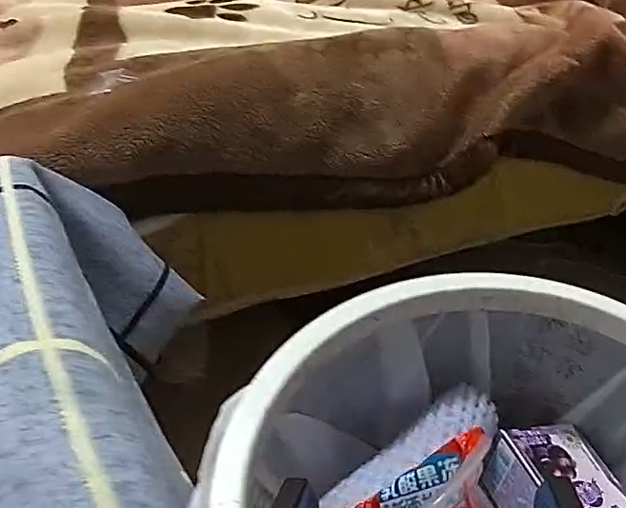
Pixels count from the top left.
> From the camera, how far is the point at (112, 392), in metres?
0.233 metres
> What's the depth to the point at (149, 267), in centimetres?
45.2 centimetres
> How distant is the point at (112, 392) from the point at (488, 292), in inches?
6.9 inches
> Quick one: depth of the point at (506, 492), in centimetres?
26.1 centimetres
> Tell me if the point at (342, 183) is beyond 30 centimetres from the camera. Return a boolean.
true
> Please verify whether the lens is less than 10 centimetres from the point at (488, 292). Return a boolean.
false
